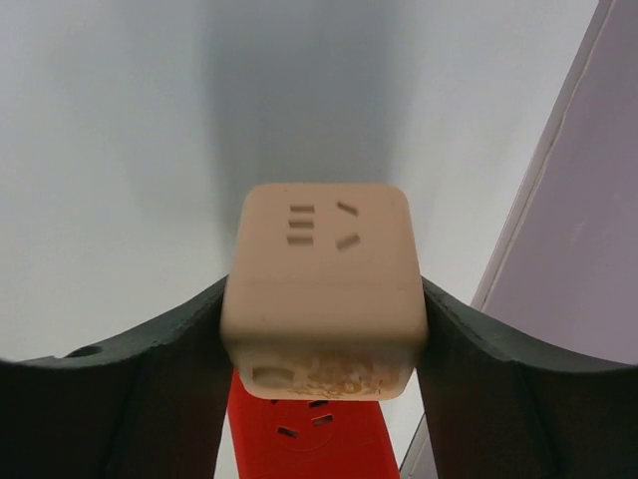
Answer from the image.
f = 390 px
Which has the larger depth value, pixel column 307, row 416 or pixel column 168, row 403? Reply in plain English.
Pixel column 307, row 416.
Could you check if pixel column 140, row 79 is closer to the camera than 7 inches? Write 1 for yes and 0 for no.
1
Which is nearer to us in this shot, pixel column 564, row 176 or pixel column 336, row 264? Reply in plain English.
Pixel column 336, row 264 is the nearer one.
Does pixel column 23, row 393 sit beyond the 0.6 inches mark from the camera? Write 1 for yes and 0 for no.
1
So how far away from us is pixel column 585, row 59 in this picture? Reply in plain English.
The depth is 6.0 inches.
